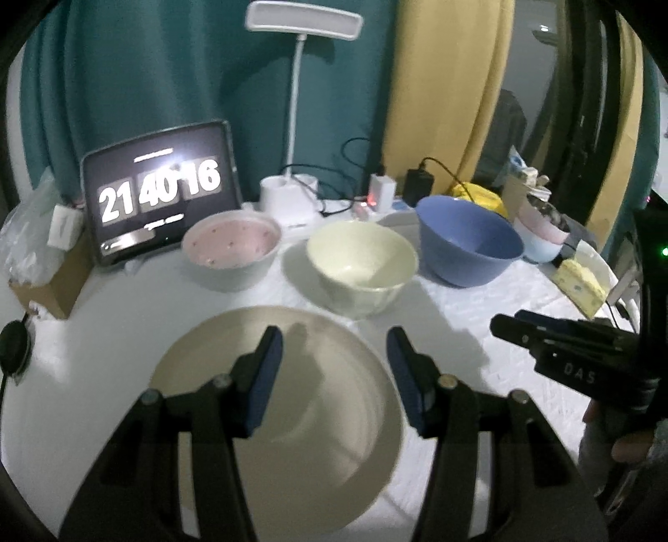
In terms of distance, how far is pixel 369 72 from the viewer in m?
0.34

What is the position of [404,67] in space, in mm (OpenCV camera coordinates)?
(118, -330, 312)

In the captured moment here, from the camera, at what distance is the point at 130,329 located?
21.8 cm

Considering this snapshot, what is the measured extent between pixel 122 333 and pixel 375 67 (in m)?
0.54

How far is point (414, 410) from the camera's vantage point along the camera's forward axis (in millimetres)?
74

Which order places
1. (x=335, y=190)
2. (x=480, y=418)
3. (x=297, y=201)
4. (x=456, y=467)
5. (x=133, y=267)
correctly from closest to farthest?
(x=456, y=467), (x=480, y=418), (x=133, y=267), (x=297, y=201), (x=335, y=190)

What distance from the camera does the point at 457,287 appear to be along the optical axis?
331 millimetres

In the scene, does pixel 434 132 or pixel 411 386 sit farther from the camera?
pixel 434 132

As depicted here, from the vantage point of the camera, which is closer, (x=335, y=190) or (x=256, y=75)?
(x=256, y=75)

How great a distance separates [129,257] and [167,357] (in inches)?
8.18

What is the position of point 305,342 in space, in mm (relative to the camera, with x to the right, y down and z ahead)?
(-24, 65, 220)

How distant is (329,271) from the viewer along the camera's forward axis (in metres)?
0.32

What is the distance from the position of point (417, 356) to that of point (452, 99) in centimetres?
46.4

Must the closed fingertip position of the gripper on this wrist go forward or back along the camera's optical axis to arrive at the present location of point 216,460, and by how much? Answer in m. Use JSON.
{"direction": "back", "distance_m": 0.086}

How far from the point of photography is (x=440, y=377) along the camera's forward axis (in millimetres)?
76

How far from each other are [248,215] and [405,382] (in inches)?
11.71

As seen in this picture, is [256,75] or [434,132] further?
[434,132]

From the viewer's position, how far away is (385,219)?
0.43m

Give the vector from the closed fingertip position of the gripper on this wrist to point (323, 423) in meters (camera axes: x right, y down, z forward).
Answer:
(-0.007, 0.093, 0.053)

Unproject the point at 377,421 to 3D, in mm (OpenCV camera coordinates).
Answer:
(37, 127, 185)

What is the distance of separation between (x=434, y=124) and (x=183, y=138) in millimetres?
425

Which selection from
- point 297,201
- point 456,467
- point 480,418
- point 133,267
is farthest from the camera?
point 297,201

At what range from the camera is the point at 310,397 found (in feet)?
0.65

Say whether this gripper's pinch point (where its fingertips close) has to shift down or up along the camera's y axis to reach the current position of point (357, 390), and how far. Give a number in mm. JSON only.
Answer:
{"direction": "down", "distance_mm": 70}

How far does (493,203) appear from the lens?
0.44 metres

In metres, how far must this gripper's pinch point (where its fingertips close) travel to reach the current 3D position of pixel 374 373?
0.10

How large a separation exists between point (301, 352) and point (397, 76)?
43.3 centimetres
